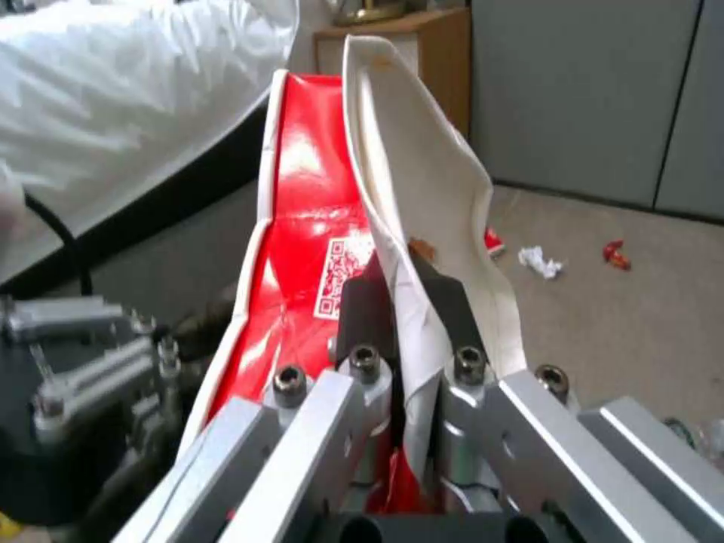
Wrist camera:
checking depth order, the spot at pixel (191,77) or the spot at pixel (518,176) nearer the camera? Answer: the spot at pixel (191,77)
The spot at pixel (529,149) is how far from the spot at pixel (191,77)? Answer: 40.0 inches
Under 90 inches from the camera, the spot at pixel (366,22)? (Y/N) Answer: Y
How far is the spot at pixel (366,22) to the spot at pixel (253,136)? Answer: 17.1 inches
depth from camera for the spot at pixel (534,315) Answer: 32.6 inches
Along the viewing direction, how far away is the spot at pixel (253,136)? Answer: 43.0 inches
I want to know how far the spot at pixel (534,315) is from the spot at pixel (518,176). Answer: 22.4 inches
